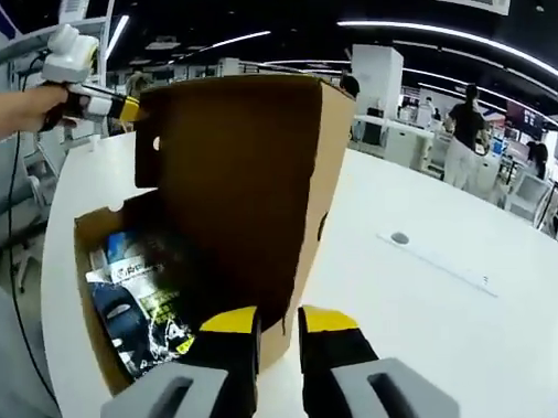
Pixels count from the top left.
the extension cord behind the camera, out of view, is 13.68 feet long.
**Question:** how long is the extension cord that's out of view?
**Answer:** the extension cord is 13.68 feet long.

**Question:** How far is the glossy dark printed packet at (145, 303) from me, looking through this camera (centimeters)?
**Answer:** 18

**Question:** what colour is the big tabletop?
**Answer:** the tabletop is white.

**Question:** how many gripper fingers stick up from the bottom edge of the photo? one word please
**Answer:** two

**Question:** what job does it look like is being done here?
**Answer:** opening or closing a cardboard box

